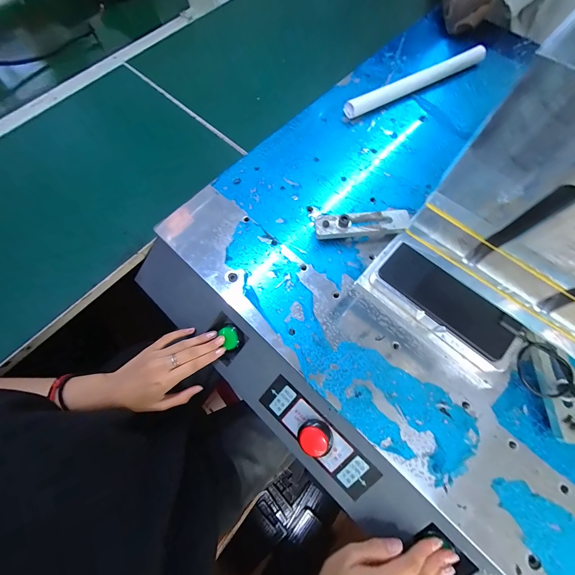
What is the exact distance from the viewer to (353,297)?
0.37m

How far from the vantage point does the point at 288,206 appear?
42.3 cm

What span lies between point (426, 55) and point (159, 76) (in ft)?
2.02

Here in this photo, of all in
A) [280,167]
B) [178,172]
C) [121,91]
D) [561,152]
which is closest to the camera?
[561,152]

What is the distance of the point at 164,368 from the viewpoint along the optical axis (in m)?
0.37

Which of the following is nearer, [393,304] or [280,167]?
[393,304]

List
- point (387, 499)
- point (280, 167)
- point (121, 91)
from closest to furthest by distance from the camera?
point (387, 499) < point (280, 167) < point (121, 91)

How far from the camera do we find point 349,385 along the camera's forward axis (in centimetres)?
33.1

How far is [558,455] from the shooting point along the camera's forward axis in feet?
0.98

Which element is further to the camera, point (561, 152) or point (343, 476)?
point (343, 476)

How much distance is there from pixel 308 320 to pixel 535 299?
226 millimetres

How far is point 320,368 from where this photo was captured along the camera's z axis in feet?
1.11

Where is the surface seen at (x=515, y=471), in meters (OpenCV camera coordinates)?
(0.252, 0.203, 0.297)

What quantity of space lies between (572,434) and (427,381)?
0.473 ft

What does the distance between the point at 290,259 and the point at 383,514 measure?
33.7cm

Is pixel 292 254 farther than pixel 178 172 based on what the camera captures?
No

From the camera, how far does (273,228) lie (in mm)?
412

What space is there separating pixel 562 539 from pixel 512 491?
2.10 inches

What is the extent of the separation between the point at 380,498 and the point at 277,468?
250mm

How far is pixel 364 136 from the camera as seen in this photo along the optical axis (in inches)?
18.41

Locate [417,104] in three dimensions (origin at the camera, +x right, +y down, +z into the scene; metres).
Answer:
(0.237, -0.332, 0.491)

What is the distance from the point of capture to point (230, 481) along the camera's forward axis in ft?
1.48

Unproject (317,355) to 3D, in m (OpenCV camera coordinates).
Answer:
(0.039, 0.087, 0.344)
